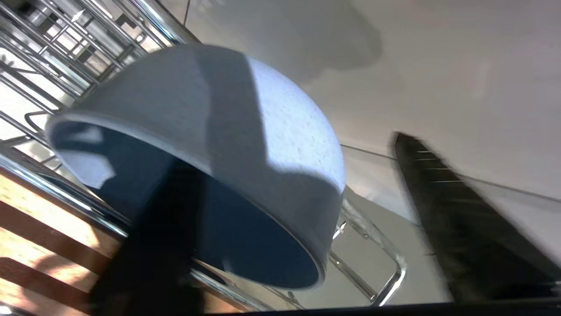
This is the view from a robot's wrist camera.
> How far off is the surface at (22, 193) from whoever took this picture (m)? Tell me briefly.
Maybe 0.104 metres.
> How far from the camera would you say the surface at (33, 238) is (m)? Tell me briefly.
The depth is 0.108 metres.
> Where along the depth axis is the surface at (30, 263), counting from the camera (m)? Tell me briefly.
About 0.109 metres from the camera.
> Give the depth of the surface at (33, 227) relative to the camera. [m] Tell me briefly.
I'd estimate 0.108 metres.
